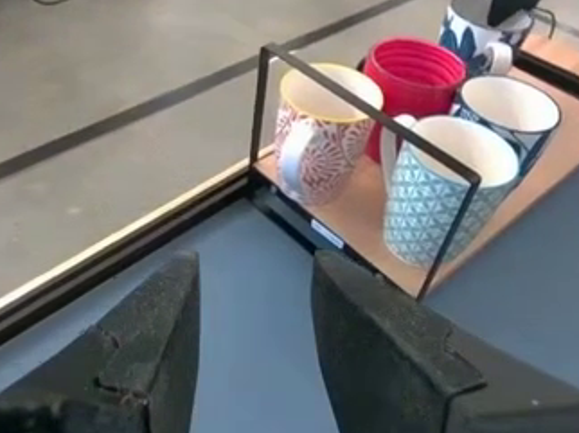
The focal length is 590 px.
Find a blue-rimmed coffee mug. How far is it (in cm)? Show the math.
Pixel: (500, 103)
Edge pixels: (475, 80), (545, 146)
Size in the image = sqrt((545 - 475)**2 + (146 - 80)**2) = 96 px
Real size ~ 8.1 cm
Depth = focal length * real size / size in the image = 590 * 8.1 / 96 = 49.8 cm
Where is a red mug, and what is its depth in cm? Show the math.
Pixel: (418, 70)
Edge pixels: (365, 74), (460, 81)
Size in the image = sqrt((460 - 365)**2 + (81 - 74)**2) = 95 px
Real size ~ 9.0 cm
Depth = focal length * real size / size in the image = 590 * 9.0 / 95 = 55.9 cm
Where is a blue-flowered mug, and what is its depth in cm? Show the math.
Pixel: (484, 44)
Edge pixels: (445, 22), (513, 51)
Size in the image = sqrt((513 - 445)**2 + (51 - 22)**2) = 74 px
Real size ~ 6.9 cm
Depth = focal length * real size / size in the image = 590 * 6.9 / 74 = 55.0 cm
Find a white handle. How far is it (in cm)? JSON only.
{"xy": [301, 133], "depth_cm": 47.2}
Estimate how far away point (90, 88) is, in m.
2.244
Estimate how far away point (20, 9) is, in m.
2.673
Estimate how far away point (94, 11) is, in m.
2.708
